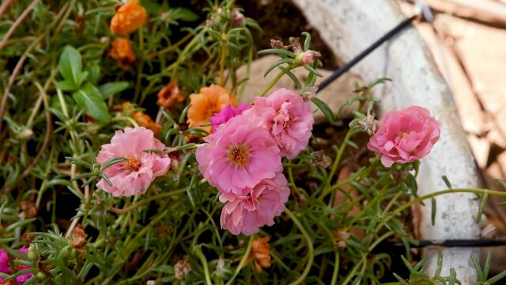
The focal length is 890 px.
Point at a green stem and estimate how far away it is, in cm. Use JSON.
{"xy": [147, 201], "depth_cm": 49.4}
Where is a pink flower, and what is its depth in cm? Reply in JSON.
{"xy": [239, 156], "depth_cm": 43.3}
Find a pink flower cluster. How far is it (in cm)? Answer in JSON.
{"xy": [254, 158], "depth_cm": 43.1}
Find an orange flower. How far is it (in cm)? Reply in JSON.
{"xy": [208, 104], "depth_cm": 53.2}
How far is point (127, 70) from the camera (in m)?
0.641
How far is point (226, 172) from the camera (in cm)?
42.7
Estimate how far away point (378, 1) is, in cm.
60.6
